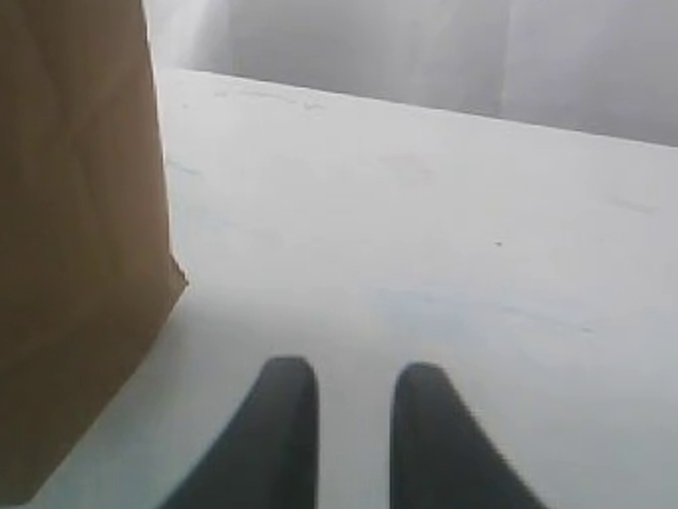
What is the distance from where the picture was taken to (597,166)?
0.666m

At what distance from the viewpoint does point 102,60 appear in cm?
37.4

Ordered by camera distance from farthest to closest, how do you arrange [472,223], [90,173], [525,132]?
[525,132], [472,223], [90,173]

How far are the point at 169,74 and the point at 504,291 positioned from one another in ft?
1.276

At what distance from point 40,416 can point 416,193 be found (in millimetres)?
293

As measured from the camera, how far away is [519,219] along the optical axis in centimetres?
59.1

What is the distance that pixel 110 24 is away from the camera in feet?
1.223

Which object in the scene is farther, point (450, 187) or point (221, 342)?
point (450, 187)

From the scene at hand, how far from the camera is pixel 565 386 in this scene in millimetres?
450

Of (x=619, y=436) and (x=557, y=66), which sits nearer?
(x=619, y=436)

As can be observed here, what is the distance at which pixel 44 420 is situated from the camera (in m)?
0.396

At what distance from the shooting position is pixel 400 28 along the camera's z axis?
81.2 cm

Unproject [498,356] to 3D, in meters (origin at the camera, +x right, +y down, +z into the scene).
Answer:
(0.075, 0.048, 0.468)

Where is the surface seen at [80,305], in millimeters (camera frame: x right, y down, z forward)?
(-104, 20, 401)

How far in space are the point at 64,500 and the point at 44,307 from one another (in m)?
0.072

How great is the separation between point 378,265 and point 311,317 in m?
0.063

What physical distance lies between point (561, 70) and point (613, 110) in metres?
0.055

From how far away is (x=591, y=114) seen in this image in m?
0.812

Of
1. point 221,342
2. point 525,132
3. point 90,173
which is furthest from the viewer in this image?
point 525,132

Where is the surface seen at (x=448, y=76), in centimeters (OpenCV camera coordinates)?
(9.3, -15.2, 82.3)

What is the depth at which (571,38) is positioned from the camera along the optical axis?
2.575ft

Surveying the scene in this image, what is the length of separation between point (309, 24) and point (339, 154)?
21.1 centimetres

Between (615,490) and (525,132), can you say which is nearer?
(615,490)
